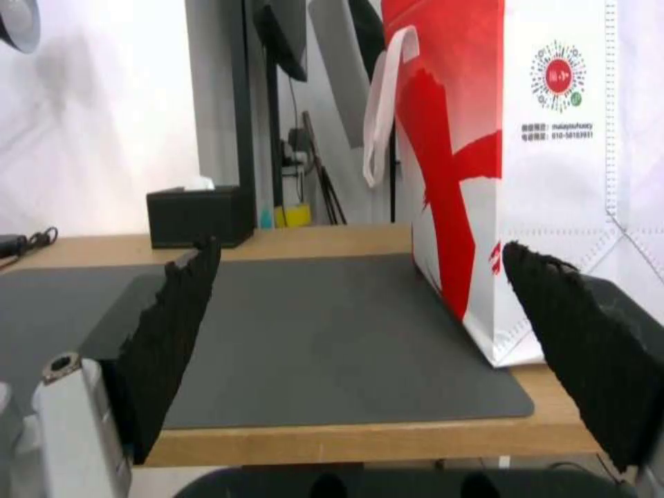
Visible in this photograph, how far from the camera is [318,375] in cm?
31.4

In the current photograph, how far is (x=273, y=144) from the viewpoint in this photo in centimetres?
123.7

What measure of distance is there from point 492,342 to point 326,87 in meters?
2.697

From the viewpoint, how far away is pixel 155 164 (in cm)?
87.7

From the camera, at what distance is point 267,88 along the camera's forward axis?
1.203 metres

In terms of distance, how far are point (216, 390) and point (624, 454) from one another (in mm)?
288

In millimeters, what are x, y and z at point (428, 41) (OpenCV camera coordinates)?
(91, -152, 326)

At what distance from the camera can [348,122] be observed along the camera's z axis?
208.8 cm

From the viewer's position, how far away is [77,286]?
1.787ft

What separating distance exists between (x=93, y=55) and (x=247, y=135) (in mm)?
400

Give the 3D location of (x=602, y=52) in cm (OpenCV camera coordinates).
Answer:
(21.8, -12.1, 27.5)

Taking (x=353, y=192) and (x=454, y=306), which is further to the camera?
(x=353, y=192)

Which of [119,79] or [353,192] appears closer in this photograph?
[119,79]

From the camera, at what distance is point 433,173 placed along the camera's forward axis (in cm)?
34.4

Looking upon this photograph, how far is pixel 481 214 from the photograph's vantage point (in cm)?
29.9

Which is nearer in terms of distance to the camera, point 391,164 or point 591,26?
point 591,26

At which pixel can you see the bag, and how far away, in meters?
(554,173), 0.280 meters

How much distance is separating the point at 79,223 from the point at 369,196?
2276 millimetres
